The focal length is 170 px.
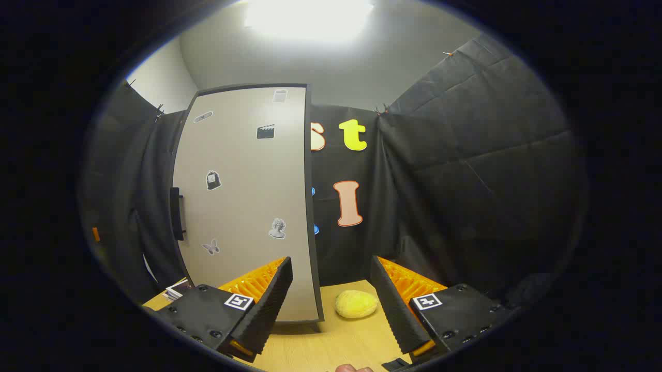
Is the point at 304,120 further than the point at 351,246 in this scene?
No

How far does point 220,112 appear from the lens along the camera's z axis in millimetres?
345

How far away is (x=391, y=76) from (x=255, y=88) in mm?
1353

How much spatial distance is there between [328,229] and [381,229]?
39.8cm

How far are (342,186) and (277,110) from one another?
0.849 meters

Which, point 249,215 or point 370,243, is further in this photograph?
point 370,243

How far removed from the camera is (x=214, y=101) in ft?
1.117

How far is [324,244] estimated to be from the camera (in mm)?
1179

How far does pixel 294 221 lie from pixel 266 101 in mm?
383

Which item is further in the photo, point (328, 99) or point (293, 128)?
point (328, 99)

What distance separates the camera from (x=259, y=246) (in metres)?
0.343

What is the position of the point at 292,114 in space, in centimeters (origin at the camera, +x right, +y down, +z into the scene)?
(-10.5, -22.9, 39.2)

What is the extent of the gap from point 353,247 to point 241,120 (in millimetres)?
1098

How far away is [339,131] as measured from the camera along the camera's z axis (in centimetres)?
122.5

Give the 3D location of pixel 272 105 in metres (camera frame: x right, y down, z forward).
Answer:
(-0.163, -0.265, 0.384)

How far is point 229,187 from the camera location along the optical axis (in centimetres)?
33.9

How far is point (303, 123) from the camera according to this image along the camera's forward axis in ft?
1.298

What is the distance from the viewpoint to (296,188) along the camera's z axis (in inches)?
14.83

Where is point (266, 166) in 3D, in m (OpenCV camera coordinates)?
(-0.153, -0.064, 0.366)

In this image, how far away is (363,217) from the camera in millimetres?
1103

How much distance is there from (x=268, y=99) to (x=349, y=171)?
87.2 centimetres
